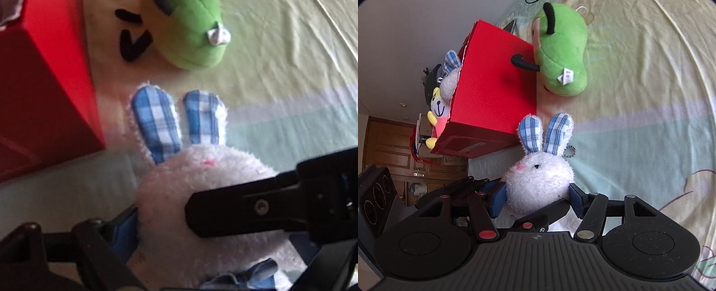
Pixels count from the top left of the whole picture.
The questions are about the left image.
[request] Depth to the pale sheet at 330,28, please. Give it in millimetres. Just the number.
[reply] 249
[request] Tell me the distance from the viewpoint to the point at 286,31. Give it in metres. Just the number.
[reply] 0.245
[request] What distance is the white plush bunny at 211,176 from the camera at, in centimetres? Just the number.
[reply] 12.5
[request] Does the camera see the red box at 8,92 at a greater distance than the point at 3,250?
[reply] Yes.
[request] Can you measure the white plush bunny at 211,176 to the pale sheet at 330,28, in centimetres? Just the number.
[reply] 22.1
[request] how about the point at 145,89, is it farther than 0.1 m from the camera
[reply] Yes.
